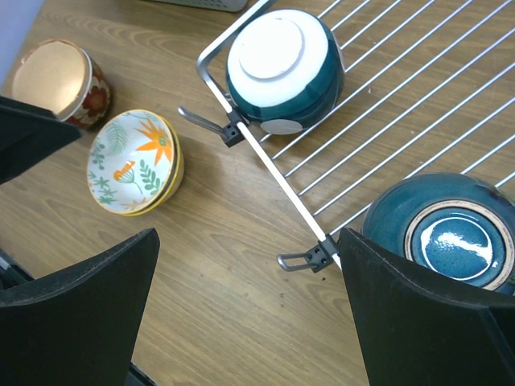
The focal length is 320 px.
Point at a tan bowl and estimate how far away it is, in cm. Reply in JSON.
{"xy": [58, 78], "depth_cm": 40.8}
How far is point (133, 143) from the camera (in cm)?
39.7
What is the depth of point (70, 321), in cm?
8.3
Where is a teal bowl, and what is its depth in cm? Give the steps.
Location: (286, 100)
Edges: (239, 110), (332, 32)
Apparent size = sqrt((332 - 239)**2 + (110 - 32)**2) = 121 px
Real size ~ 10.5 cm
Depth = focal length * real size / apparent size = 320 * 10.5 / 121 = 27.8 cm
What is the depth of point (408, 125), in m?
0.32
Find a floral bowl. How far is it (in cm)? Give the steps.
Location: (134, 162)
Edges: (135, 110), (135, 215)
Apparent size = 215 - 110 = 105 px
Real size ~ 12.2 cm
Depth = focal length * real size / apparent size = 320 * 12.2 / 105 = 37.2 cm
